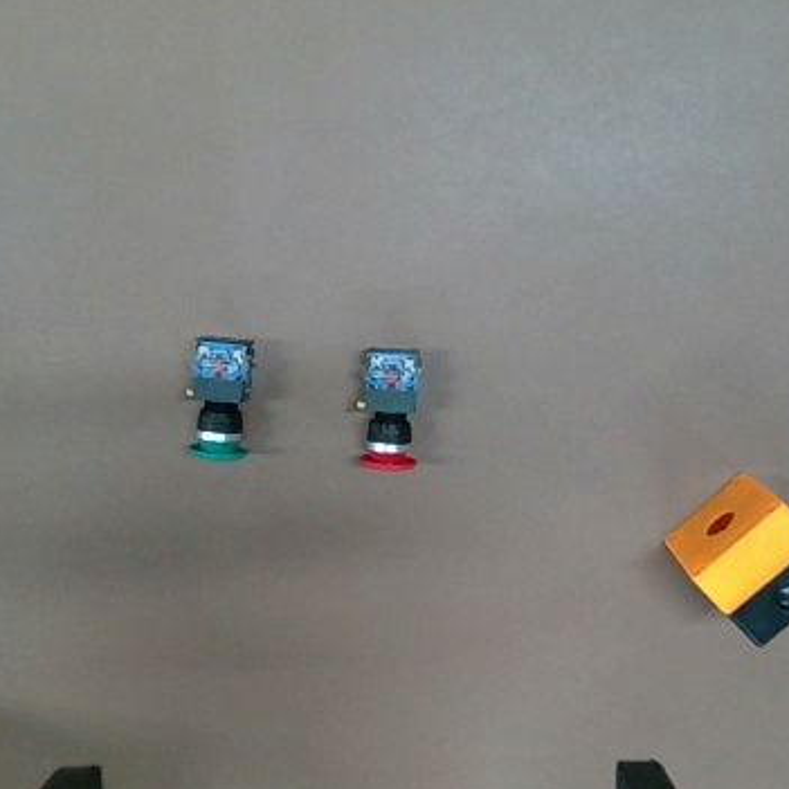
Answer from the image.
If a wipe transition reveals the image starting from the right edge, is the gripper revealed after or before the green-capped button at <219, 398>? before
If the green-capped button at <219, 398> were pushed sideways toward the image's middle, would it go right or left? right
